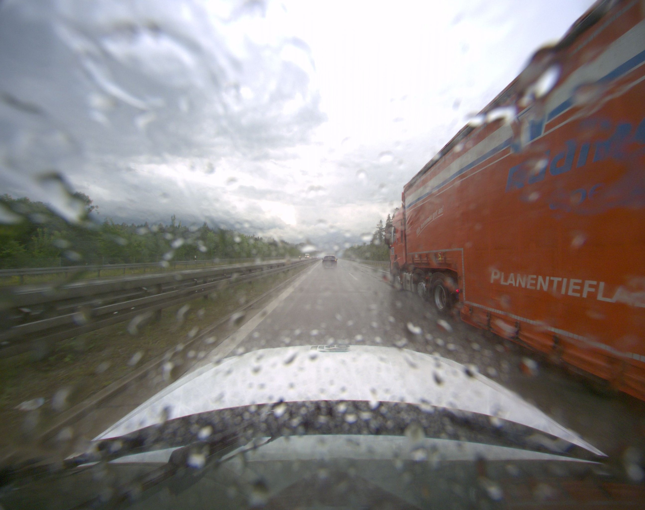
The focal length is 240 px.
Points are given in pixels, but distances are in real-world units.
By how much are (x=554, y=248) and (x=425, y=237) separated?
12.6ft

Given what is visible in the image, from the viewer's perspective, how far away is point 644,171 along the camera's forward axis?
2153mm

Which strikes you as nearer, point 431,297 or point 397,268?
point 431,297

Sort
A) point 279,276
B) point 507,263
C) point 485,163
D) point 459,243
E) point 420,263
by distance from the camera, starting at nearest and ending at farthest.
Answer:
point 507,263, point 485,163, point 459,243, point 420,263, point 279,276

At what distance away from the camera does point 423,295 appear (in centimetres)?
714

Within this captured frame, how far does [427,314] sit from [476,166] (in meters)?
3.52

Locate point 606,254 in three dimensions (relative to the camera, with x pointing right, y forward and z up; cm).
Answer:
(283, 244, -1)

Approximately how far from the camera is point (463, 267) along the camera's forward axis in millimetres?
5125

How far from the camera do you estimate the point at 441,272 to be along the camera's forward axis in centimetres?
609

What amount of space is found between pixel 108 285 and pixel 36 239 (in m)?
20.1

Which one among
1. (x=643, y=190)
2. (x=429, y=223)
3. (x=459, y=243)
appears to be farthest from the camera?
(x=429, y=223)

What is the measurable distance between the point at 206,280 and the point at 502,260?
732cm

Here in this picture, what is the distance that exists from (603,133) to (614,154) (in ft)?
0.79

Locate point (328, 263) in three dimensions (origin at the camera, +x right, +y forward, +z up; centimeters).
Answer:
(15, 2680, -112)

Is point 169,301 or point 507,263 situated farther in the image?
point 169,301

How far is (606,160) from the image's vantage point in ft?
8.05

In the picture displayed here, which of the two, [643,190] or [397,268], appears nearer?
[643,190]

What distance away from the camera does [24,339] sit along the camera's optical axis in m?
2.67

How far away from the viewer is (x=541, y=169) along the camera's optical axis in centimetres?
317

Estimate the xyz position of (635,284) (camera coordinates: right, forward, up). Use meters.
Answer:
(2.86, 2.24, -0.28)

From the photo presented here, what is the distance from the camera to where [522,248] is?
3.47 meters

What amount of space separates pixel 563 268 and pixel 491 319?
1.41 metres

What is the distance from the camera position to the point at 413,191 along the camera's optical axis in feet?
26.5
